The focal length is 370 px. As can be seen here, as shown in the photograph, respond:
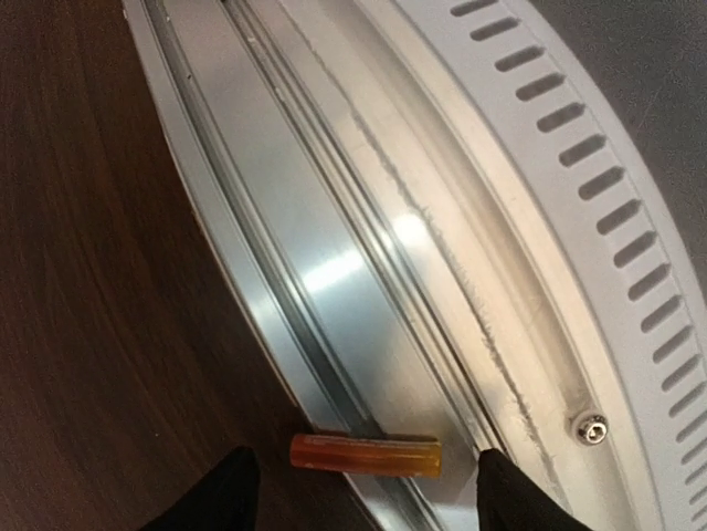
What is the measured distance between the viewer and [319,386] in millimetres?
106

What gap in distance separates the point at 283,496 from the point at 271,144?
0.115 metres

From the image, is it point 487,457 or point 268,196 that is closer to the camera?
point 487,457

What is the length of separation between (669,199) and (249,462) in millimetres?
145

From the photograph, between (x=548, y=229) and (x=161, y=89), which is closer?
(x=548, y=229)

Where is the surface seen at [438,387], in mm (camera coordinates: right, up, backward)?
(21, -31, -100)

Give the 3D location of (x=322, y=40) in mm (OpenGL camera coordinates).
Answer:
(-13, 76, -103)

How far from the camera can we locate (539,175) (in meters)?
0.093

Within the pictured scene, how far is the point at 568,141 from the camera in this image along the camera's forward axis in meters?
0.091

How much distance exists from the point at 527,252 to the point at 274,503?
0.115 meters

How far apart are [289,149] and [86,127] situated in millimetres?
102

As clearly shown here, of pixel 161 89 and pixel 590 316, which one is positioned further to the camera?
pixel 161 89

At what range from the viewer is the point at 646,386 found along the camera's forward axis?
0.291ft

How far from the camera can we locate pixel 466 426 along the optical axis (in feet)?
0.325

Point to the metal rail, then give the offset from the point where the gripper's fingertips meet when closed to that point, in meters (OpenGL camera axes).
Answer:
(333, 278), offset (-0.010, 0.053, -0.011)

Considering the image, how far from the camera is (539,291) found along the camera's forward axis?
0.310 feet

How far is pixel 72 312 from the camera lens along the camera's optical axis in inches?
4.88

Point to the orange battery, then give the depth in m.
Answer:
(365, 454), 0.098 m

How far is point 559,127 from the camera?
0.300 ft
